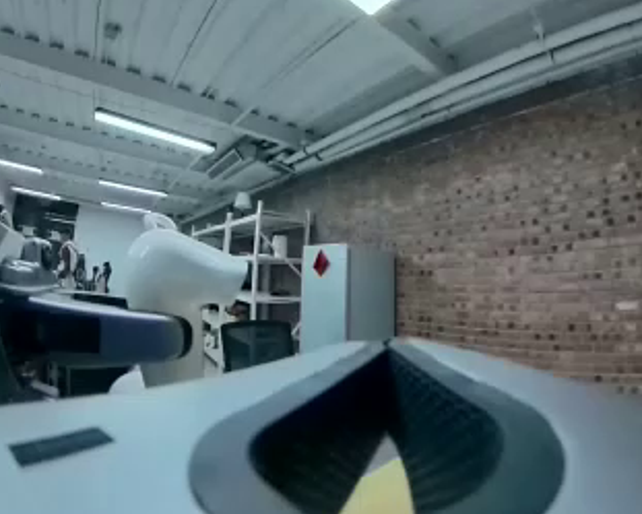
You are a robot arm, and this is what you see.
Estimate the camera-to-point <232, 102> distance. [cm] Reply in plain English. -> Somewhere near 270 cm.
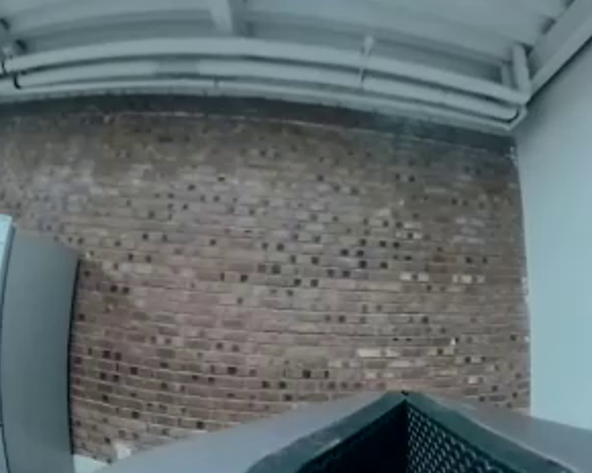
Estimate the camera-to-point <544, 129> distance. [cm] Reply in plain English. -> Somewhere near 139 cm.
